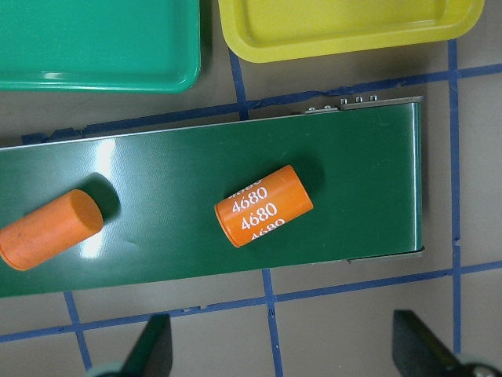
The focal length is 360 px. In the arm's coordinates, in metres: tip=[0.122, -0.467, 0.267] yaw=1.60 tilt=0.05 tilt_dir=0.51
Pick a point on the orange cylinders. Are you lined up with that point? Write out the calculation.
Orange cylinders: pixel (263, 206)
Spot straight below the gripper: (261, 222)
Offset right in the image ≈ 0.003 m
Offset up in the image ≈ 0.015 m
Image right, in the arm's axes = (cos(yaw), sin(yaw)) = (cos(1.60), sin(1.60)) = (-0.029, 1.000)
Image up, in the arm's axes = (-sin(yaw), cos(yaw)) = (-1.000, -0.029)
Move = offset right × image right + offset up × image up = 0.003 × (-0.029, 1.000) + 0.015 × (-1.000, -0.029) = (-0.015, 0.003) m
Target = tip + move = (0.122, -0.467) + (-0.015, 0.003) = (0.107, -0.464) m
Length of the move = √((-0.015)² + 0.003²) = 0.015 m
Lined up (within 0.02 m)? 0.015 < 0.02, so yes
